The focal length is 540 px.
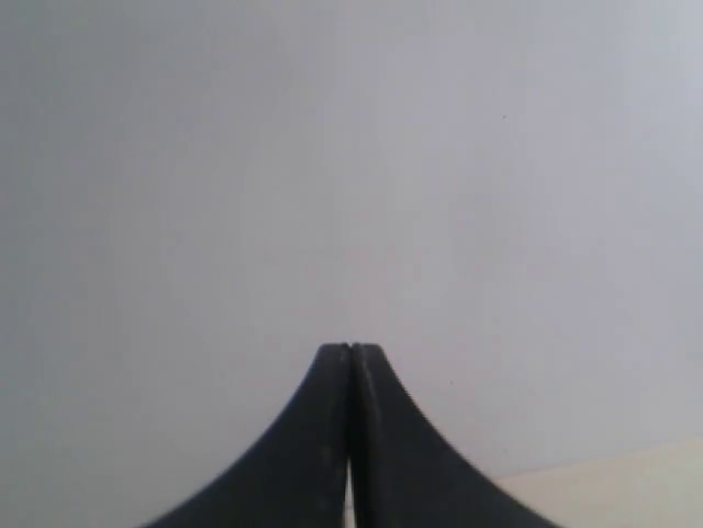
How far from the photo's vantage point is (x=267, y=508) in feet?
0.199

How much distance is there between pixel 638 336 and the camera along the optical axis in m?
0.816

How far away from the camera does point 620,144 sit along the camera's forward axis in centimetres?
72.5

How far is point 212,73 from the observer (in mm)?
569

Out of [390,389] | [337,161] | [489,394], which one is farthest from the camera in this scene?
[489,394]

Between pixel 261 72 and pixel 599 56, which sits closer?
pixel 261 72

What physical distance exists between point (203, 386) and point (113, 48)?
15.09 inches

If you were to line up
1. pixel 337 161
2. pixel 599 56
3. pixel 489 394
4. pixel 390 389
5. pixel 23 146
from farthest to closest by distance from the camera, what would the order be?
pixel 489 394 → pixel 599 56 → pixel 337 161 → pixel 23 146 → pixel 390 389

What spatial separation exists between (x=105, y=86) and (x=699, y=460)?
97.3cm

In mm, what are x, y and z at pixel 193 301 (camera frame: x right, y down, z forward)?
(-178, 71, 619)

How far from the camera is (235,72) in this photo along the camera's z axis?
0.575 meters

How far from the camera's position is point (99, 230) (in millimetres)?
572

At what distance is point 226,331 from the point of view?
63.8 cm

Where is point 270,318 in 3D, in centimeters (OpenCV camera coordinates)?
(-9.5, 9.5, 64.9)

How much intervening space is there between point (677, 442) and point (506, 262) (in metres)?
0.463

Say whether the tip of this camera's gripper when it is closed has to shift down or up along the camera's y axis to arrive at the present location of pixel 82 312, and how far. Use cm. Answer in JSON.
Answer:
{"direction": "down", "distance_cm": 4.7}

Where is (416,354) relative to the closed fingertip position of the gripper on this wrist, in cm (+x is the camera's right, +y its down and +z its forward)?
(8.7, 12.0, 59.4)

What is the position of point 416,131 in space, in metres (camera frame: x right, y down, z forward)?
(0.080, -0.129, 0.647)

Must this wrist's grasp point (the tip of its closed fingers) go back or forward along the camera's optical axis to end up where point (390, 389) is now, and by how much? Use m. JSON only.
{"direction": "back", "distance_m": 0.025}

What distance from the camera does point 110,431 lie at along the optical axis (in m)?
0.628

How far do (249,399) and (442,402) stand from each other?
26.0cm

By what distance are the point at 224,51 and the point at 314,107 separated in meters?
0.110

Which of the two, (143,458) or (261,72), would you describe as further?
(143,458)

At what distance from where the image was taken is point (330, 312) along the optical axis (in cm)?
66.9

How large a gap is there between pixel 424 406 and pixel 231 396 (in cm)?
25.8

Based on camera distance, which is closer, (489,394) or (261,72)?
(261,72)

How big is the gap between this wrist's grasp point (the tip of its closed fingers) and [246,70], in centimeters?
51.7
